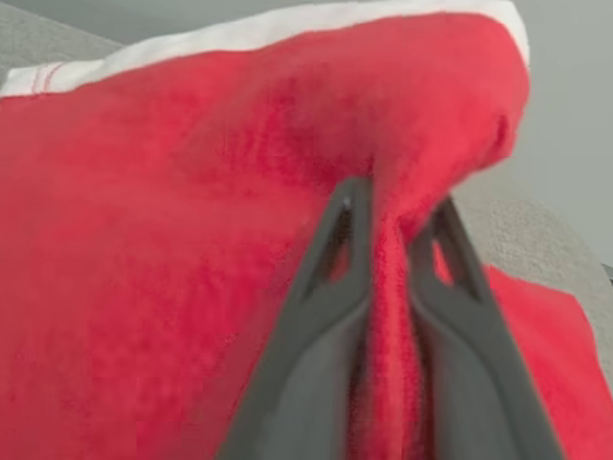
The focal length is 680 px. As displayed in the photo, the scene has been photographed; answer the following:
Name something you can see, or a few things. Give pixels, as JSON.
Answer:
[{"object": "red garment", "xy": [97, 276]}]

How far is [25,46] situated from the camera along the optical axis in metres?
0.26

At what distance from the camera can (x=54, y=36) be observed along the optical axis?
0.882 feet

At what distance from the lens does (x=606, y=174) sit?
668 mm

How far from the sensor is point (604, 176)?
669 millimetres
